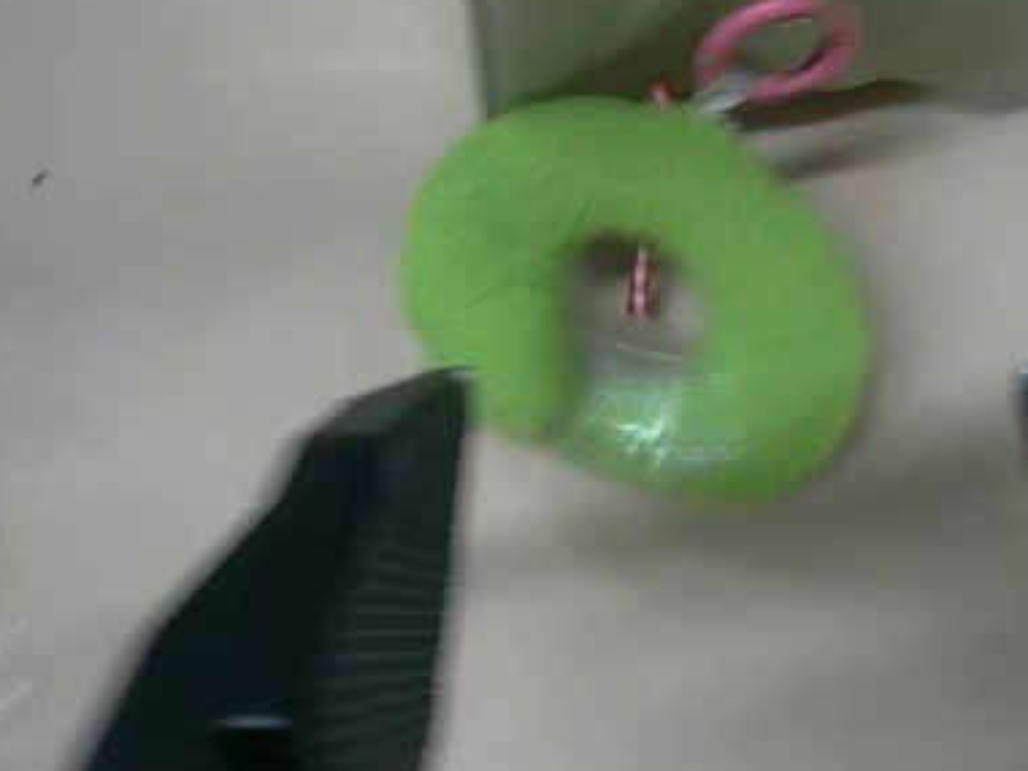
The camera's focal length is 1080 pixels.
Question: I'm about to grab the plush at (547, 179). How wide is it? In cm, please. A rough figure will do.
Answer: about 7 cm

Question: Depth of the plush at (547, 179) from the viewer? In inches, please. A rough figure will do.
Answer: about 7 in

